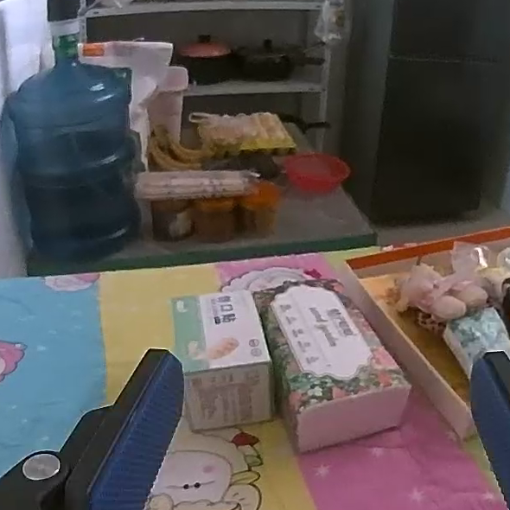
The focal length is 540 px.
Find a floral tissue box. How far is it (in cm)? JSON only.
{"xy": [343, 385], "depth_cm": 35.9}
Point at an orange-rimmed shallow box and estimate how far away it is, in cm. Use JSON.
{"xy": [420, 359], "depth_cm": 42.2}
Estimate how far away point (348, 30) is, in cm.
237.7
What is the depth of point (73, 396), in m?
0.390
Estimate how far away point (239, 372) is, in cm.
35.9
